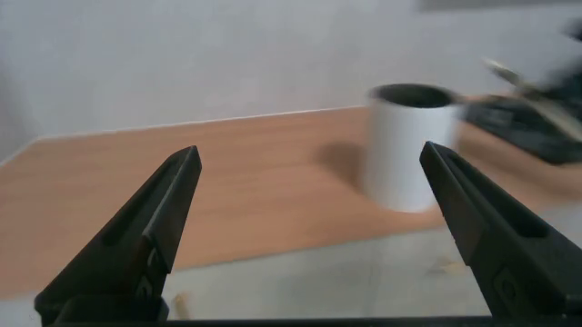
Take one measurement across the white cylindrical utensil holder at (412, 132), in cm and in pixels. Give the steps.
True size: about 23.3 cm
Opposite edges: (405, 210), (417, 85)
Apparent size = sqrt((417 - 405)^2 + (210 - 85)^2) = 126 px
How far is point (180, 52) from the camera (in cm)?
85.9
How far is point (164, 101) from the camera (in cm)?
91.5
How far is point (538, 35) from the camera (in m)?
1.110
